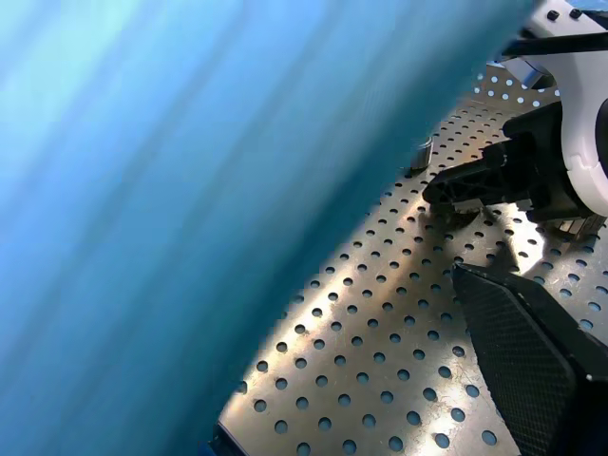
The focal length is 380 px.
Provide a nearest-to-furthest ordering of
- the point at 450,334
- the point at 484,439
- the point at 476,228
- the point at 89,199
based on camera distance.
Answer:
the point at 89,199
the point at 484,439
the point at 450,334
the point at 476,228

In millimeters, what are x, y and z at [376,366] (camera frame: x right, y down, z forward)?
(36, 68, 193)

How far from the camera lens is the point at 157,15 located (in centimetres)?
5.2

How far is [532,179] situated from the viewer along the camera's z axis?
8.76 inches

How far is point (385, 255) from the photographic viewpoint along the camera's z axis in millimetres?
250

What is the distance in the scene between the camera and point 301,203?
0.06 meters

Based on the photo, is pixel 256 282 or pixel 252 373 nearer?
pixel 256 282

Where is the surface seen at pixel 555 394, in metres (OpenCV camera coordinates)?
(0.042, 0.027, 0.063)

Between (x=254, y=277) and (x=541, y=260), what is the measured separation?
0.804 feet

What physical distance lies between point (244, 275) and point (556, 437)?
0.06 meters

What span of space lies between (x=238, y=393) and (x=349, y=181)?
16.2 centimetres

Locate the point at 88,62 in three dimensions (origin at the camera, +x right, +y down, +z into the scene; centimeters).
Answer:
(-3.0, -2.4, 5.1)

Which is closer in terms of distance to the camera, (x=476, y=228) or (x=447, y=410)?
(x=447, y=410)

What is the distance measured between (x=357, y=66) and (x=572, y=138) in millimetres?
186

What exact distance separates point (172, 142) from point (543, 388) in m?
0.07

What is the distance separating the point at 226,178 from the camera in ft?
0.18

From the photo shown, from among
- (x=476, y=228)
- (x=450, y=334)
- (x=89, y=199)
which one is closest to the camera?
(x=89, y=199)

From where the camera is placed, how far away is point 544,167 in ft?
0.70

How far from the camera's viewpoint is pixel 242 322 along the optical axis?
0.07 m

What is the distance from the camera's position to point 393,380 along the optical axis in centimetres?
18.7

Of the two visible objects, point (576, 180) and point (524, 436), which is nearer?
point (524, 436)

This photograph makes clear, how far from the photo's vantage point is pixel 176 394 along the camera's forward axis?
0.208 ft

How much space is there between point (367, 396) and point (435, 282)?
8.6cm
